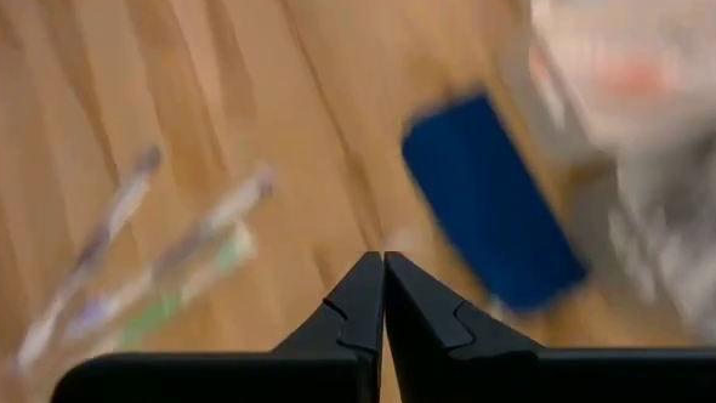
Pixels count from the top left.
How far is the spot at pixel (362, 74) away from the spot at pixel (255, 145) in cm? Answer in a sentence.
It's about 11.7 centimetres.

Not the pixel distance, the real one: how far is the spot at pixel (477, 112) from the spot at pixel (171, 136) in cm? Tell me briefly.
approx 27.2 centimetres

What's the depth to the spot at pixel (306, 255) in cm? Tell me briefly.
Depth: 32.2 centimetres.

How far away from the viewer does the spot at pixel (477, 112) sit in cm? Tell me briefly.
Estimated at 36.2 centimetres.

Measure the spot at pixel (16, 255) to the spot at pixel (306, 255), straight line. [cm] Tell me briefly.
About 22.9 centimetres.

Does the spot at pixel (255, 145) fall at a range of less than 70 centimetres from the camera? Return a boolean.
true

